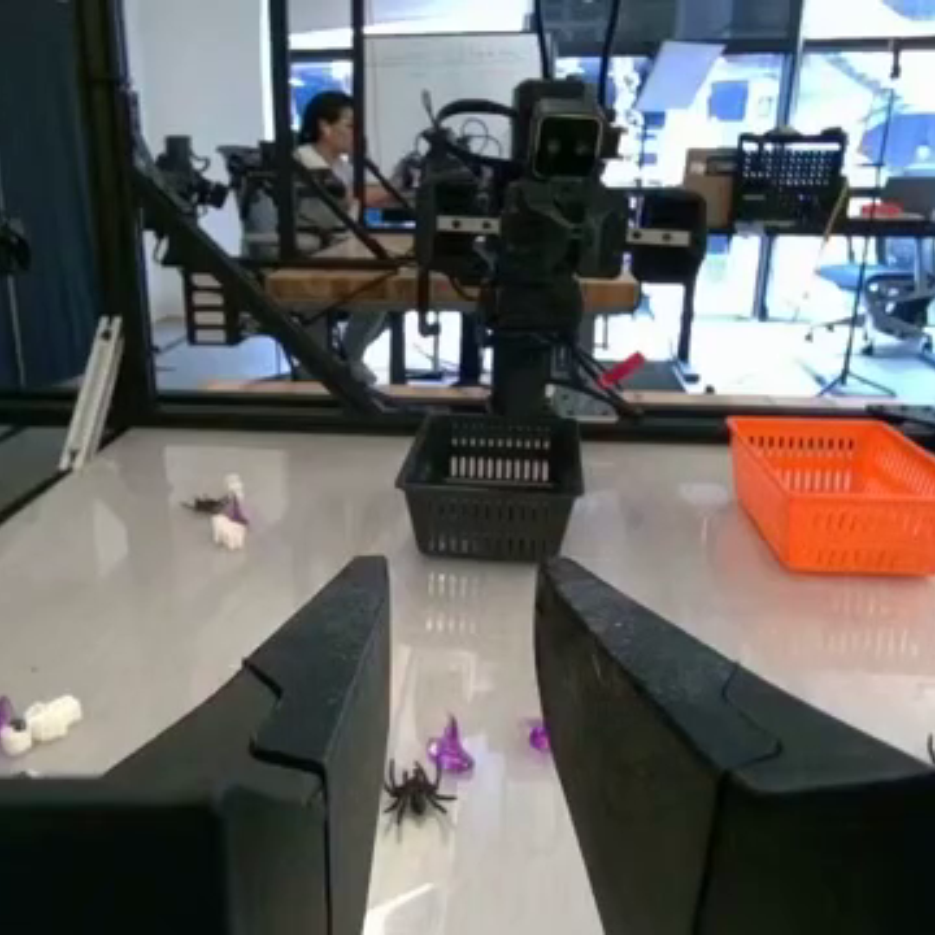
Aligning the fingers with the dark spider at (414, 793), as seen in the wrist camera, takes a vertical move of 17 cm down.
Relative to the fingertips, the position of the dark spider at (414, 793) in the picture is lower.
